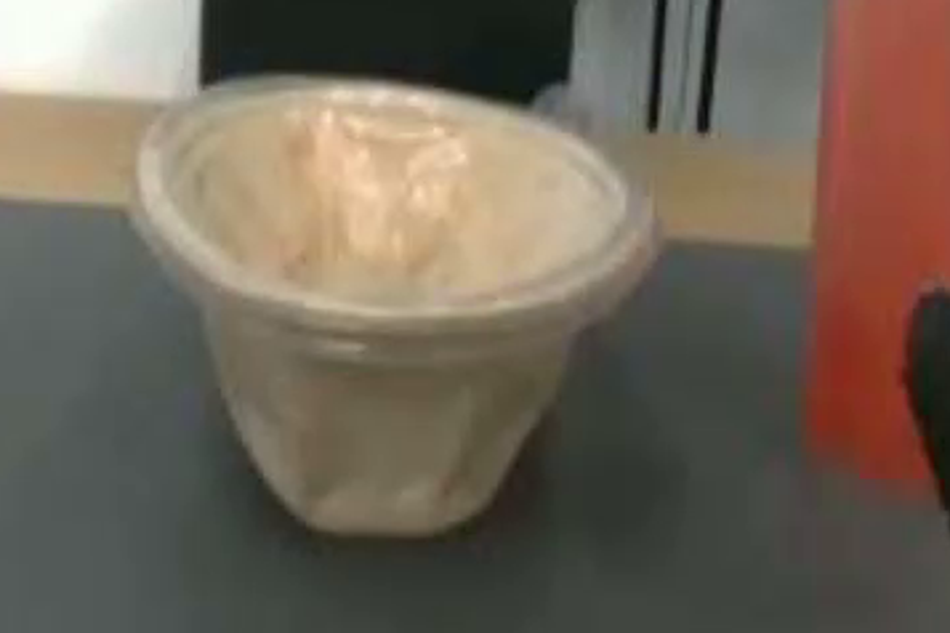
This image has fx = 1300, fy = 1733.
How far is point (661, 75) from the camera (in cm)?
286.7
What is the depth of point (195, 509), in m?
0.366
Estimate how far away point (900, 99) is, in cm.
37.4
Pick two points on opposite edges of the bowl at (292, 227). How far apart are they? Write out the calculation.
Real size ≈ 13.7 cm
Opposite edges: (148, 130), (549, 401)
Size in the image = sqrt((549 - 148)^2 + (401 - 130)^2) = 484 px
